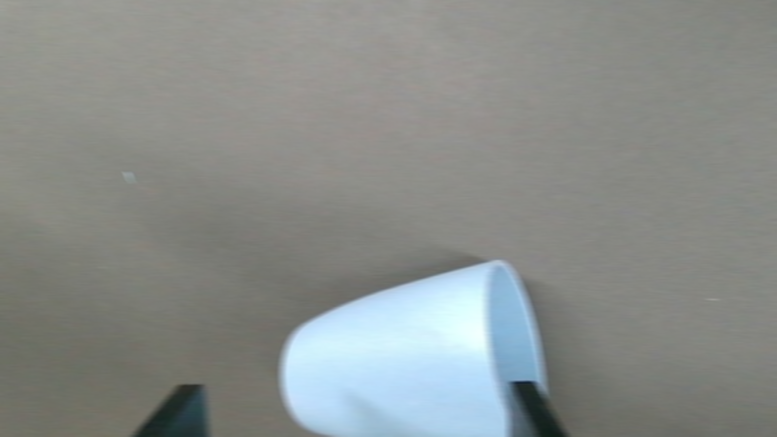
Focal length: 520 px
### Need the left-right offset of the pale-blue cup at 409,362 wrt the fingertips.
1.7 centimeters to the right

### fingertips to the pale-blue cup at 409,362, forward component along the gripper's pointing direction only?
3.2 centimeters

